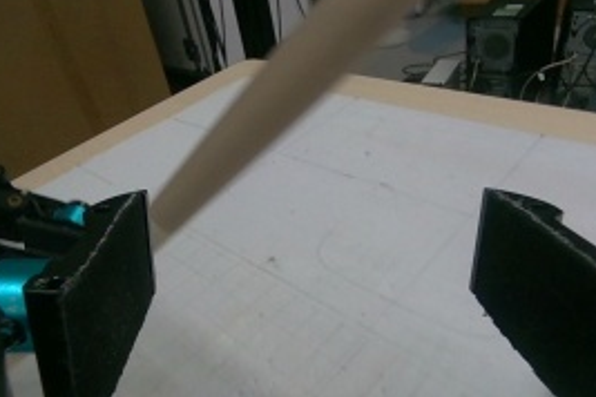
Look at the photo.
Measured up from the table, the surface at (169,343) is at 0.000 m.
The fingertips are 0.163 m off the table.
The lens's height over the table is 0.232 m.
